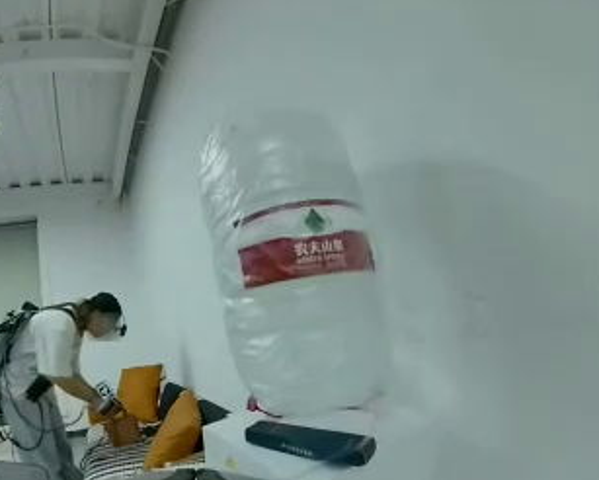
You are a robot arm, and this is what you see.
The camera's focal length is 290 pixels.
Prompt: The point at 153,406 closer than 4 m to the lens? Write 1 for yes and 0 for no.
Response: 1

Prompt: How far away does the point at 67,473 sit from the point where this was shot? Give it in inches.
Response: I'd say 34.4 in.

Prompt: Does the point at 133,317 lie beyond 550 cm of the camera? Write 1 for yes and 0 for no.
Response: 0

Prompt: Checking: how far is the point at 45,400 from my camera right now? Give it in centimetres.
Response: Somewhere near 93.8 cm.

